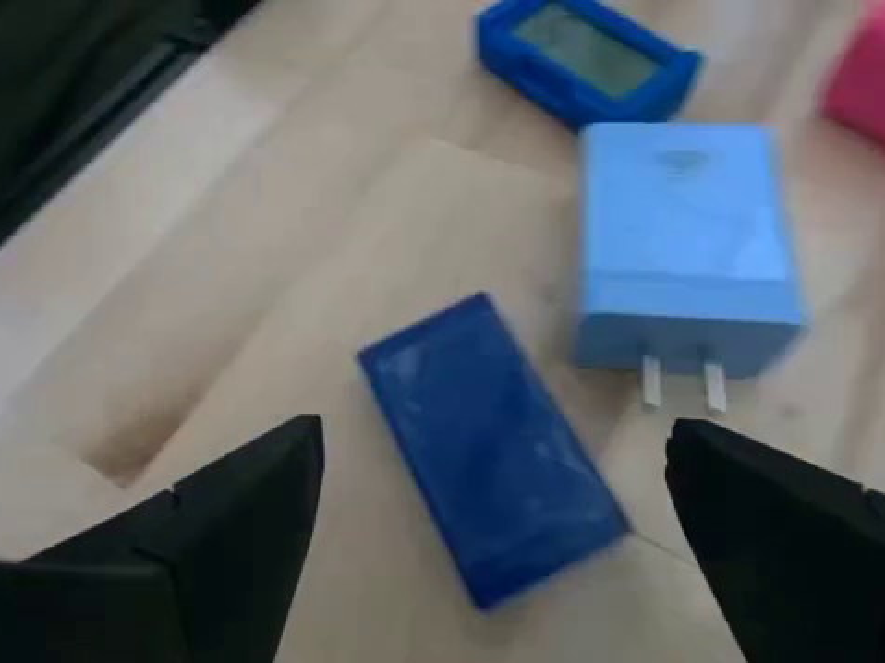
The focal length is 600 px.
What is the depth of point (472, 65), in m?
0.202
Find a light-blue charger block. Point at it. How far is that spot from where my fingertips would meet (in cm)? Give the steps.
Where the fingertips would meet: pixel (491, 437), depth: about 10.9 cm
Light-blue charger block: pixel (691, 276), depth: about 12.5 cm
Forward = object depth - fingertip depth = 12.5 - 10.9 = 1.6 cm
Right of the fingertips: about 4.4 cm
Down from the fingertips: about -3.1 cm
Distance = sqrt(forward^2 + right^2 + down^2) = sqrt(1.6^2 + 4.4^2 + (-3.1)^2) = 5.6 cm
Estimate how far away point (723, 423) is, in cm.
13.8
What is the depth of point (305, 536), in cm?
9.5
